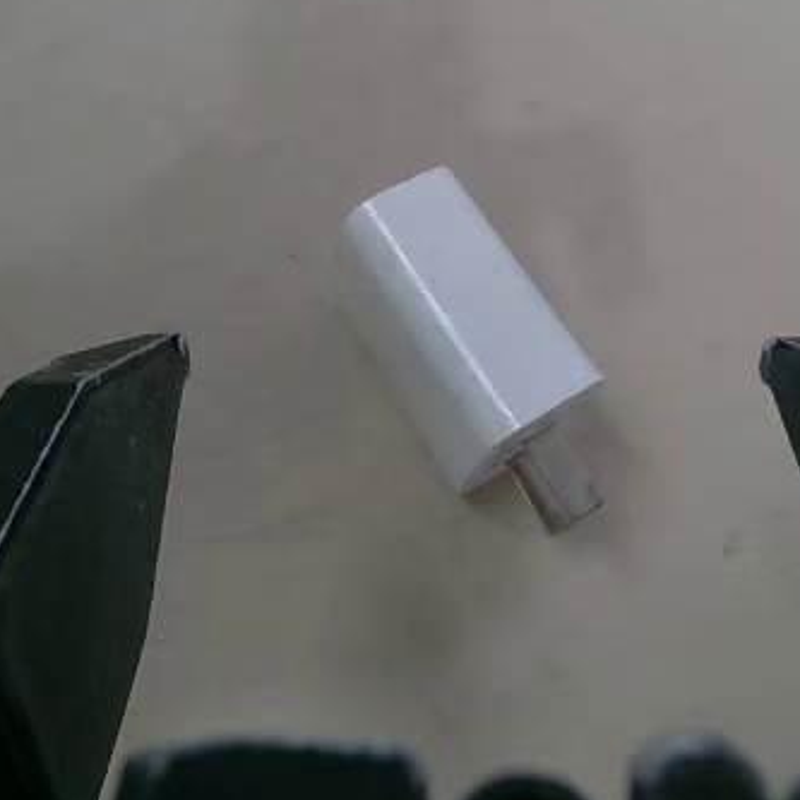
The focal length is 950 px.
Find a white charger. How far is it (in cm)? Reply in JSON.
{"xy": [481, 363], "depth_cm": 15.4}
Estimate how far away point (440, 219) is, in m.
0.165
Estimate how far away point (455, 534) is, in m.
0.167
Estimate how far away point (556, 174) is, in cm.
20.4
